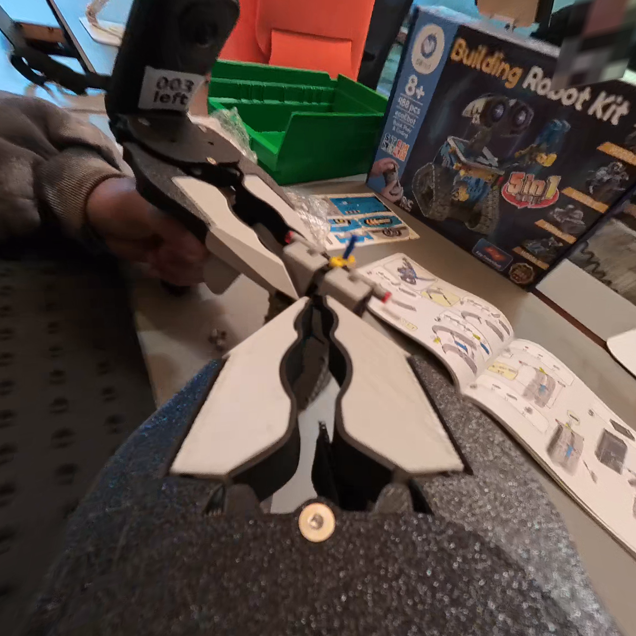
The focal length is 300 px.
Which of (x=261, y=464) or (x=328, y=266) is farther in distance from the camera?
(x=328, y=266)

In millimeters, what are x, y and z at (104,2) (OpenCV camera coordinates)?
(-547, -806, 810)

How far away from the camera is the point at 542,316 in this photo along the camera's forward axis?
396mm

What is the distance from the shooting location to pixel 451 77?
0.384m

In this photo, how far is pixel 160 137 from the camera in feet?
0.631

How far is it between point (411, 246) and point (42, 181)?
1.321ft

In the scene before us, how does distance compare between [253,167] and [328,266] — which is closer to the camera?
[328,266]

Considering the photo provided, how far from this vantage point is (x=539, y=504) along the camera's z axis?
5.6cm

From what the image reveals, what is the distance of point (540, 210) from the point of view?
1.229ft

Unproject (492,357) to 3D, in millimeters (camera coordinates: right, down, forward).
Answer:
(183, 42, 312)

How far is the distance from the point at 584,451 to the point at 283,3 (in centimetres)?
73.7

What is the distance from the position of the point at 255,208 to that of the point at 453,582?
0.715ft

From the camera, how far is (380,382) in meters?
0.085

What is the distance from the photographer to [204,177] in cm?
20.7

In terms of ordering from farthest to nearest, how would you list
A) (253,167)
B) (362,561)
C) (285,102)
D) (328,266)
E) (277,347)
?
1. (285,102)
2. (253,167)
3. (328,266)
4. (277,347)
5. (362,561)

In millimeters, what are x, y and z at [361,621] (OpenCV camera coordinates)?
(6, 42, 39)

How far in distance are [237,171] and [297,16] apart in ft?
1.690

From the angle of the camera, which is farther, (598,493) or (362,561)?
(598,493)

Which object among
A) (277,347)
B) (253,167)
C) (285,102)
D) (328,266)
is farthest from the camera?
(285,102)

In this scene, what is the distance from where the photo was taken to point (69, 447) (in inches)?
6.55

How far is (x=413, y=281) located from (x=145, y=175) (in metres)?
0.301

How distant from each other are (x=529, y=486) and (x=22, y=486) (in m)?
0.217

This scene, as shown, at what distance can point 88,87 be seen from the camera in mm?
541
